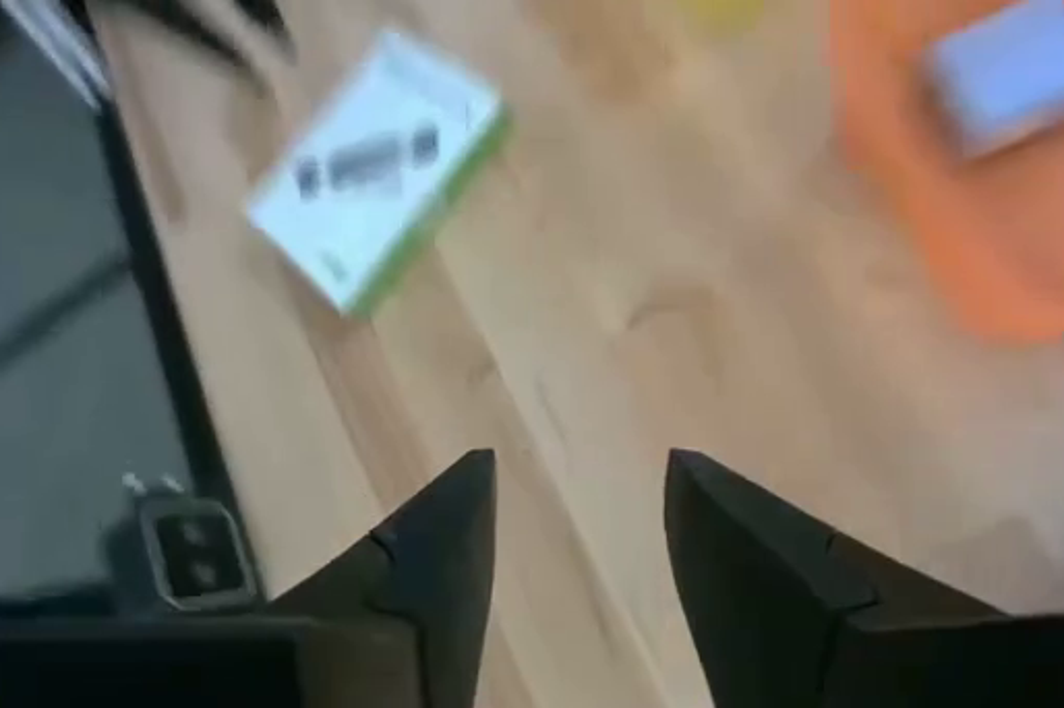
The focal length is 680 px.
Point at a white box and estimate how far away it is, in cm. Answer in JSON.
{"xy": [359, 187], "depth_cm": 32.1}
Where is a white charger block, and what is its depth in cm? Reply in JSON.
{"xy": [1025, 65], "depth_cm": 22.0}
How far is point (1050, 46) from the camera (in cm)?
21.9
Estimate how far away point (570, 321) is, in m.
0.29
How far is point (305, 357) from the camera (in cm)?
32.8
